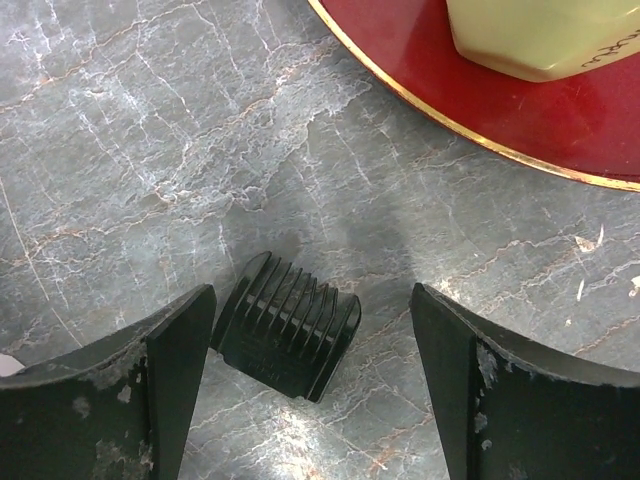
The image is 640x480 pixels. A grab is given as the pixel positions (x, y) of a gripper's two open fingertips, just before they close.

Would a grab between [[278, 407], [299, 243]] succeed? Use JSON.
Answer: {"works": false, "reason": "slips"}

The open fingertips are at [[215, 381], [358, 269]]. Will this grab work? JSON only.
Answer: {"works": false, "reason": "slips"}

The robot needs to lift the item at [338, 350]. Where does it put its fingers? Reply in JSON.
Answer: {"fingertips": [[206, 282], [368, 370]]}

